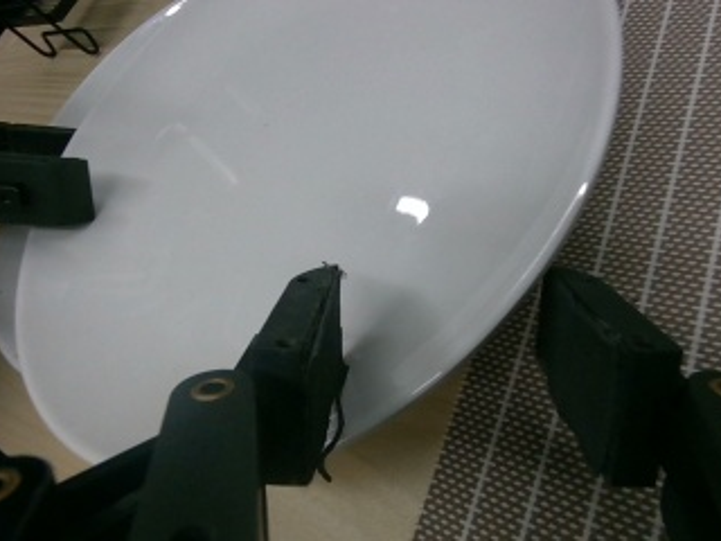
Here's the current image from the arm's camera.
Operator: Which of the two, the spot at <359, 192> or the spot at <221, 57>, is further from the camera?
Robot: The spot at <221, 57>.
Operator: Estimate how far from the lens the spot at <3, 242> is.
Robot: 23.7 cm.
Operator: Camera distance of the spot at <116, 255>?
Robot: 18.1 cm.
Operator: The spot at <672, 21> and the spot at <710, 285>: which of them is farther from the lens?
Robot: The spot at <672, 21>.
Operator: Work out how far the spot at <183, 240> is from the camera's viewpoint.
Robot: 17.8 cm.
